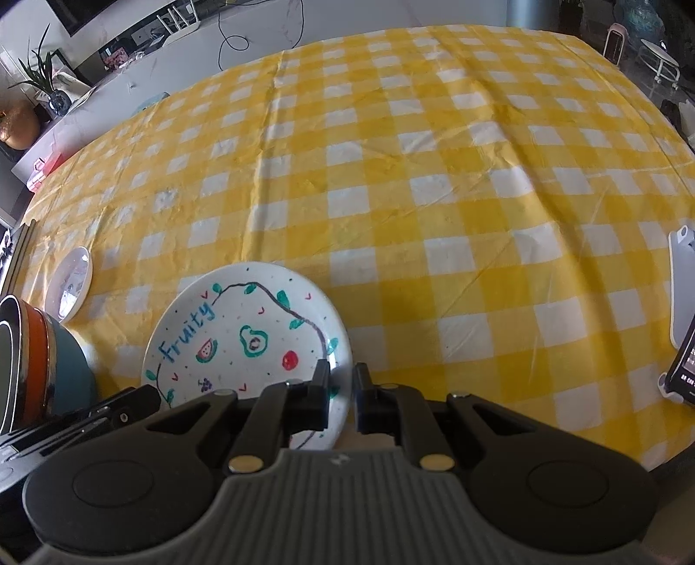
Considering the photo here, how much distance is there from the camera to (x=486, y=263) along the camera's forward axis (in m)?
0.194

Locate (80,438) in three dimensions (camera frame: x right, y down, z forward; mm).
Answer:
(-105, 58, 88)

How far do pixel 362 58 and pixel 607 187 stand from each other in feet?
1.038

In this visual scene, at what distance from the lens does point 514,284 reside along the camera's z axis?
0.184 m

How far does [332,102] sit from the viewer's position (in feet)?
0.977

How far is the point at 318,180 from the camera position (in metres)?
0.251

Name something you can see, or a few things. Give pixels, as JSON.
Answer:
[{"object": "white phone stand", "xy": [680, 287]}]

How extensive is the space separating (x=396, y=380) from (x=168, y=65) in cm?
166.5

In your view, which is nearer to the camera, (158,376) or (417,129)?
(158,376)

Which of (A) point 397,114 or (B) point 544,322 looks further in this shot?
(A) point 397,114

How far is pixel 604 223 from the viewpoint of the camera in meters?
0.185

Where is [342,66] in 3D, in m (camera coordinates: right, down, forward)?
(0.001, -0.278, 0.330)

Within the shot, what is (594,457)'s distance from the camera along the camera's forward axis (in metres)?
0.047

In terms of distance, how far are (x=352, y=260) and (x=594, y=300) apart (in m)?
0.167

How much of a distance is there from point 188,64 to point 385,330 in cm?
159.4

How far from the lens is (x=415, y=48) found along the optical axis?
0.325 m

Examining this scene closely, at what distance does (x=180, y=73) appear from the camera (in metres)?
1.139

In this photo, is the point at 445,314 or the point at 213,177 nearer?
the point at 445,314
